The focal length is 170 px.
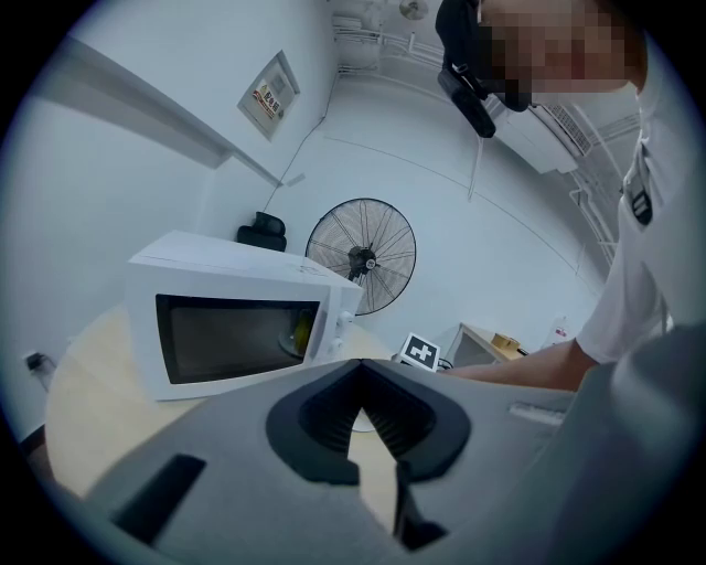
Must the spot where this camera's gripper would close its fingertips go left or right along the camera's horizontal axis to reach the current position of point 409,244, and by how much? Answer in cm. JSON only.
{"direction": "right", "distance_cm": 35.1}

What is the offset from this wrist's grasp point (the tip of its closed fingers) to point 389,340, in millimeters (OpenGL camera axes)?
(360, -606, -1624)

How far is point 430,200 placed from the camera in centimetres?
148.9

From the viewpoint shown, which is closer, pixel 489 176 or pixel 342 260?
pixel 342 260

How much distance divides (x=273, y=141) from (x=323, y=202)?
2.307ft

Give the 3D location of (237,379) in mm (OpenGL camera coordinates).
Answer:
(-219, -184, -244)

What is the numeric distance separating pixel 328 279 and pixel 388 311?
140.7 centimetres

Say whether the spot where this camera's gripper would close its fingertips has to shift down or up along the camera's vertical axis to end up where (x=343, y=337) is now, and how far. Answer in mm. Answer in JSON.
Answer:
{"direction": "down", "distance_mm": 98}

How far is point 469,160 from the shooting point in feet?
4.558

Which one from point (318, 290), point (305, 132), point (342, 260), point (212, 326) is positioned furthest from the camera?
point (305, 132)

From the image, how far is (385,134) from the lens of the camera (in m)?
1.390

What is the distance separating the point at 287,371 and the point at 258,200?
1.451m

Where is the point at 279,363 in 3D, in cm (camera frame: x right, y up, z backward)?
(-15.9, -17.4, -30.7)

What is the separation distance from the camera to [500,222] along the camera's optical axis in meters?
1.484

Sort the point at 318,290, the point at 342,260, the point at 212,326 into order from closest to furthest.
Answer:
the point at 212,326
the point at 318,290
the point at 342,260

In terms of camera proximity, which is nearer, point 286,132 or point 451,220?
point 286,132

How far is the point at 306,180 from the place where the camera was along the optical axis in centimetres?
149.5

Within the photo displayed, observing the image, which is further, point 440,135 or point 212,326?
point 440,135

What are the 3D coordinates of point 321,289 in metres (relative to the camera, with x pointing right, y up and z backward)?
(-0.067, -0.019, -0.317)

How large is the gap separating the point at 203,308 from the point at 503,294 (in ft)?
7.991

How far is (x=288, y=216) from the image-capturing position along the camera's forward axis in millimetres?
1553

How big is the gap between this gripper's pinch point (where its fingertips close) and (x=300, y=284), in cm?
20.4

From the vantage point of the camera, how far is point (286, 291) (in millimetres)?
263

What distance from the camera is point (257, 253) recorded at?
1.217ft

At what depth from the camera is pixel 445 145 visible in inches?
54.16

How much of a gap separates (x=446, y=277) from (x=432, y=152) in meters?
1.328

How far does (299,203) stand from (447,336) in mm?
2137
